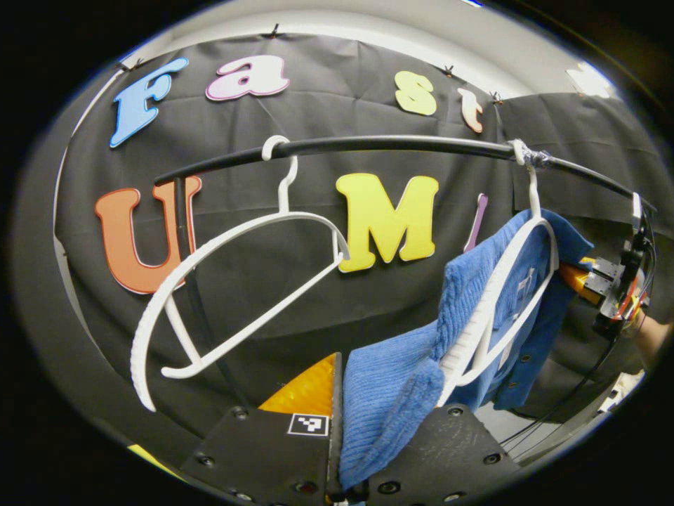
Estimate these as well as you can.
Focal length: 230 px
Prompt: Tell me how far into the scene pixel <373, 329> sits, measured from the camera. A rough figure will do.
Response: 65 cm

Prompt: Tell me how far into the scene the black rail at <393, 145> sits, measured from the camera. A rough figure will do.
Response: 17 cm

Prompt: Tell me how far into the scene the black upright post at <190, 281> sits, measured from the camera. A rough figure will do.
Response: 25 cm

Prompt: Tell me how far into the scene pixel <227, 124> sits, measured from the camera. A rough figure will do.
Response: 39 cm

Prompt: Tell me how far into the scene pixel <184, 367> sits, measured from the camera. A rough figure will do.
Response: 44 cm

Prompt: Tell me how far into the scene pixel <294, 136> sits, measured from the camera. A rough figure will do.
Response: 46 cm

